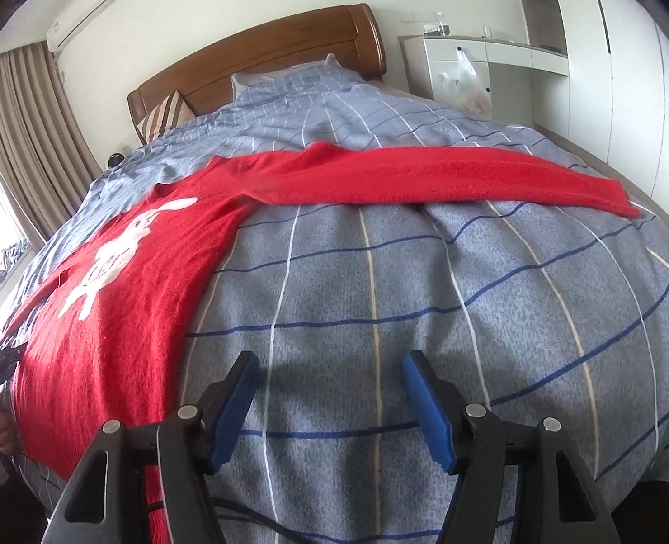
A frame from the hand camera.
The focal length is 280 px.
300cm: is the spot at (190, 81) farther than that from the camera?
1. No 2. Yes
1.

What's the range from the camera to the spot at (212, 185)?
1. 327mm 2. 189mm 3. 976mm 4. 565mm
1.

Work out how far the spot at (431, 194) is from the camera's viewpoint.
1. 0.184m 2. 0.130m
1.

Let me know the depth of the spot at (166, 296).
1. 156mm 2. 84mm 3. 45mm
1.

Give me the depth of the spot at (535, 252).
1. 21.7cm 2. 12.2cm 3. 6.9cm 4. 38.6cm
2.

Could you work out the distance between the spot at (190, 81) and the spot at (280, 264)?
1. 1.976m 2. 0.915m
1.

